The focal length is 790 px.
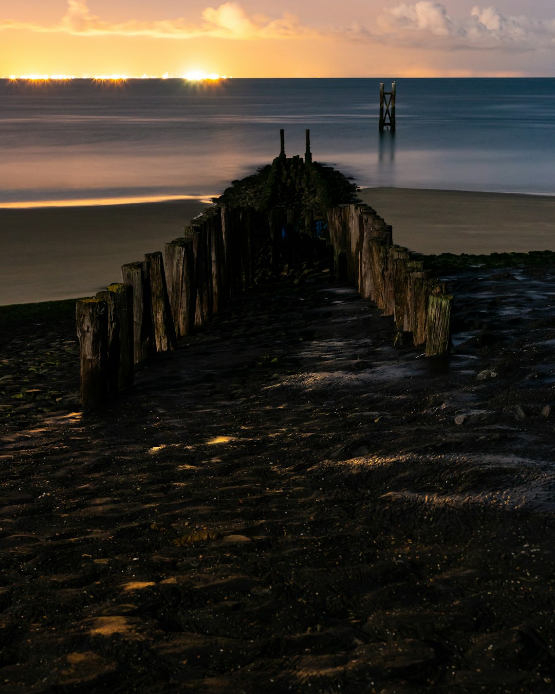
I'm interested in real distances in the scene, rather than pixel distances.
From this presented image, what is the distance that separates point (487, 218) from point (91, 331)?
12.0 metres

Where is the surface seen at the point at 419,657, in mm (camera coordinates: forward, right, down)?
(2617, 474, 1034)

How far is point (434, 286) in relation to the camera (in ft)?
21.5

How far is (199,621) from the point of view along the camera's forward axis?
2.94m

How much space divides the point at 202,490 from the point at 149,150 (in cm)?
3986

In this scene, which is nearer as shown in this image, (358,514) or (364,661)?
(364,661)

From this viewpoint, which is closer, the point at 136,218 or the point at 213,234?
the point at 213,234

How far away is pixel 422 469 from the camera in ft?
13.6

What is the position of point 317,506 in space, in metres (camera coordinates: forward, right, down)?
(3.89, 0.20, 0.79)

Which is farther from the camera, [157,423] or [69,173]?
[69,173]

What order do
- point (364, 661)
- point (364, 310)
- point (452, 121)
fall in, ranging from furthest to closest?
point (452, 121)
point (364, 310)
point (364, 661)

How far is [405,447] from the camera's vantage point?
4504mm

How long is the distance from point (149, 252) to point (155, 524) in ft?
36.5

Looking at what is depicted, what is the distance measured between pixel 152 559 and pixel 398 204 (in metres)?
16.9

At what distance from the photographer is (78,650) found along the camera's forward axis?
2.79 meters

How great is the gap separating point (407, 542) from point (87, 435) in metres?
2.90

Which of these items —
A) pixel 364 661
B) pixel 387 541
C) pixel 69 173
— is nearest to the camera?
pixel 364 661

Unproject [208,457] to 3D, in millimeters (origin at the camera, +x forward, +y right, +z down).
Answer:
(4836, -426, 679)

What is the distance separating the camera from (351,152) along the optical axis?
39969 mm

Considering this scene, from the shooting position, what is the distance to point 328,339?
7.66 m

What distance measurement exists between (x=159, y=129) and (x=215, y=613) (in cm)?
6111

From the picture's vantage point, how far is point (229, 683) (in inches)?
101

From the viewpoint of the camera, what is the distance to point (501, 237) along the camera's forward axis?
14008 mm
